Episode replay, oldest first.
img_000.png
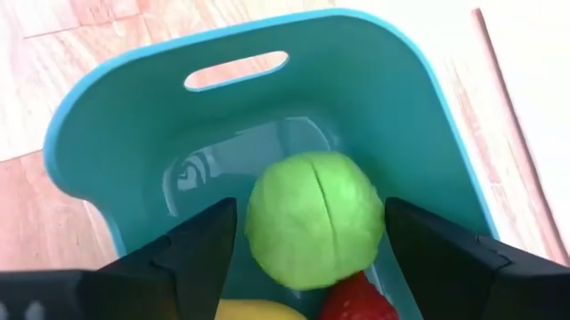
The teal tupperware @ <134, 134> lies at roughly 0.093 meters from the camera.
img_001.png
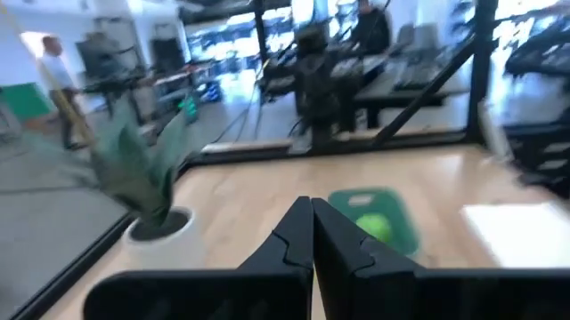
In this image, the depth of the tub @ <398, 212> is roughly 0.411 meters.
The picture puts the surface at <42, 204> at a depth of 2.691 meters.
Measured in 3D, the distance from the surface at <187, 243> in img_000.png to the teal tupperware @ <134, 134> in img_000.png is 0.045 meters.
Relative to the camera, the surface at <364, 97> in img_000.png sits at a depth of 0.110 meters.
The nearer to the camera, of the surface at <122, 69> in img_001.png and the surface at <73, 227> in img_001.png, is the surface at <73, 227> in img_001.png.
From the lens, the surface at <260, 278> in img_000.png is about 0.125 meters away.
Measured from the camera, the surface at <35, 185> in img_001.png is 3.165 meters away.
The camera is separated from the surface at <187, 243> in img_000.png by 0.070 meters.
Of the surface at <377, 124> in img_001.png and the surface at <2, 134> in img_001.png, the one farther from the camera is the surface at <2, 134> in img_001.png.
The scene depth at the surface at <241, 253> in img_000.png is 0.125 meters.
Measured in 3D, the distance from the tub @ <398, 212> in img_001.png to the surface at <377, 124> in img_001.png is 0.723 meters.
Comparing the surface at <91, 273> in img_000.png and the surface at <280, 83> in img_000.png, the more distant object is the surface at <280, 83> in img_000.png.
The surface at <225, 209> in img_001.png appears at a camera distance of 0.552 meters.
